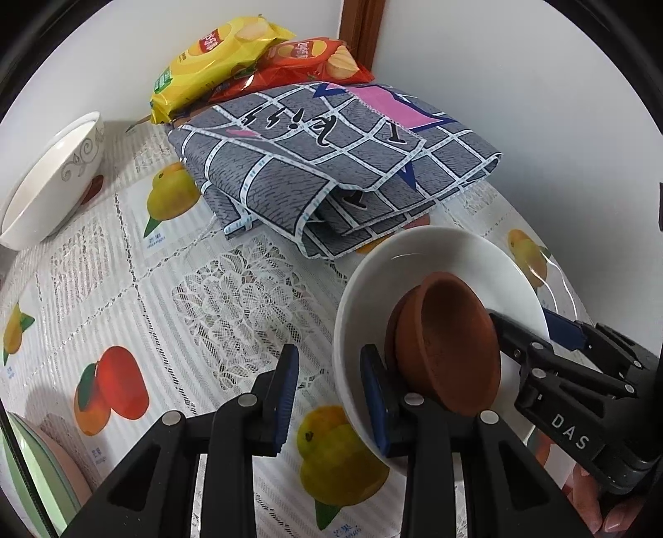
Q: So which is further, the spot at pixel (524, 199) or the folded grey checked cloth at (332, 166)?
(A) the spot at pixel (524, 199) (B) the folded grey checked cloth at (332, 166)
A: A
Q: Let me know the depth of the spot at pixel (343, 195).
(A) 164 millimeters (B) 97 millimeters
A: A
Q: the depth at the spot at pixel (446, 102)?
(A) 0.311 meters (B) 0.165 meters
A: A
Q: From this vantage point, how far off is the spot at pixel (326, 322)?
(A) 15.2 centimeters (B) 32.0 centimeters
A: A
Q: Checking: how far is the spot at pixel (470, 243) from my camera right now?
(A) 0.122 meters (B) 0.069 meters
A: A
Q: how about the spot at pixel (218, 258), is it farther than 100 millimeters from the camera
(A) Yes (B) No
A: A
